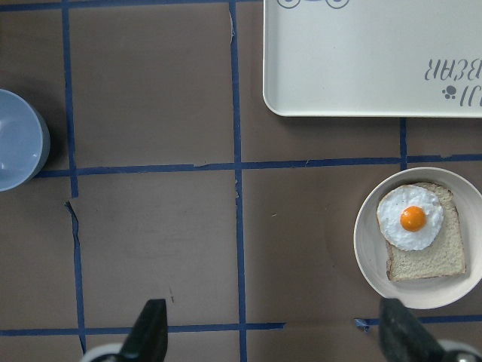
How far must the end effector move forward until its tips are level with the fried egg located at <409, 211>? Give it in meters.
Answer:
For the fingertips to be even with the fried egg located at <409, 211>, the arm must advance 0.317 m.
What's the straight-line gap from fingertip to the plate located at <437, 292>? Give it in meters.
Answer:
The distance from the fingertips to the plate located at <437, 292> is 0.446 m.
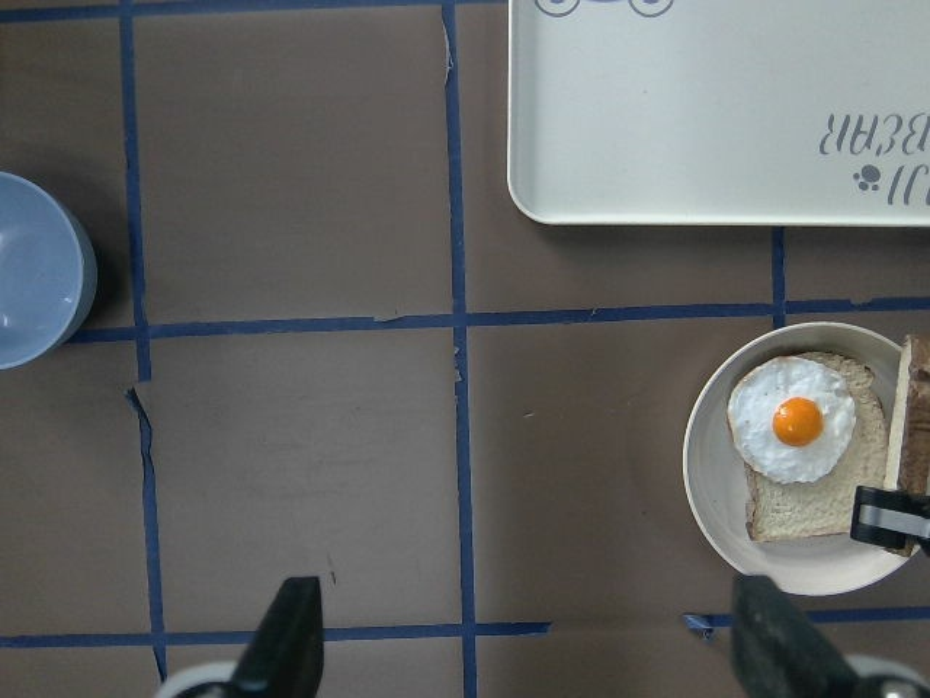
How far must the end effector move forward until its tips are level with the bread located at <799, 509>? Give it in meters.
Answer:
For the fingertips to be even with the bread located at <799, 509>, the arm must advance 0.327 m.
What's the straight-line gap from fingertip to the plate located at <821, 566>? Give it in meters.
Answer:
The distance from the fingertips to the plate located at <821, 566> is 0.438 m.
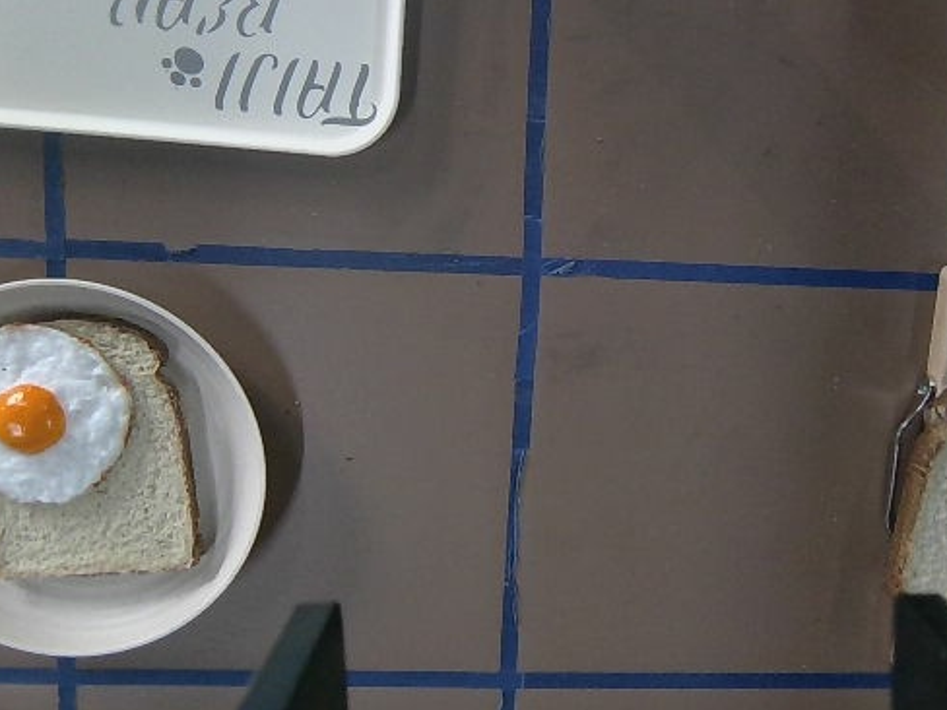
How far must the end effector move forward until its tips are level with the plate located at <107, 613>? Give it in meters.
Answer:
For the fingertips to be even with the plate located at <107, 613>, the arm must advance 0.308 m.
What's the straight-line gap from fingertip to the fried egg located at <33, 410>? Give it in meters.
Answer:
The distance from the fingertips to the fried egg located at <33, 410> is 0.383 m.
